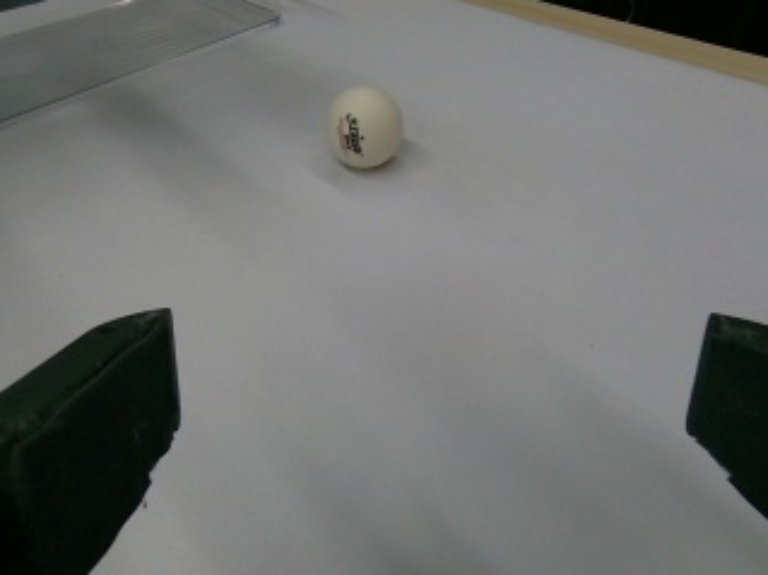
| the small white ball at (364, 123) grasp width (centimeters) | 3.6 |
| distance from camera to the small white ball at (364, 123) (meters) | 0.251 |
